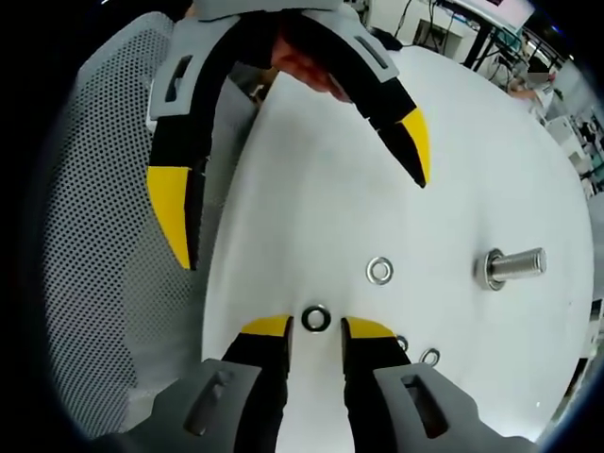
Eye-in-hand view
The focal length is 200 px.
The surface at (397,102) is 67 millimetres above the tabletop.
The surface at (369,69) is 79 millimetres above the tabletop.
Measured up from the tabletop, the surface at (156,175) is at 83 millimetres.
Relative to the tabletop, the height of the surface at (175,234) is 69 millimetres.
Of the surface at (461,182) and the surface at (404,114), the surface at (461,182) is lower.
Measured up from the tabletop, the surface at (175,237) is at 69 millimetres.
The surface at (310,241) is 0 millimetres above the tabletop.
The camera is 136 millimetres above the tabletop.
